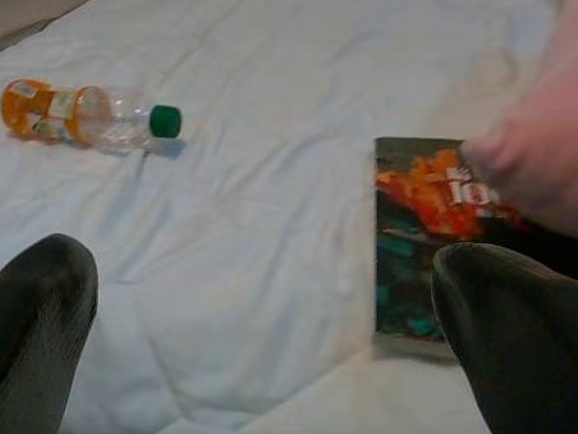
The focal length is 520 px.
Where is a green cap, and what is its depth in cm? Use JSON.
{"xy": [165, 118], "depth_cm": 46.3}
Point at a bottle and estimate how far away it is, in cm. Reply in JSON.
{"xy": [105, 118], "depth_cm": 51.0}
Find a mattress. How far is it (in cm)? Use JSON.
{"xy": [233, 371], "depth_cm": 30.7}
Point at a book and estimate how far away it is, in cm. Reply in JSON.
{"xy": [435, 205], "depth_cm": 36.0}
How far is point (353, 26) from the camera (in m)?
0.708
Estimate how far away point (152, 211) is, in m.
0.409
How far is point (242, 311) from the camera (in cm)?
32.7
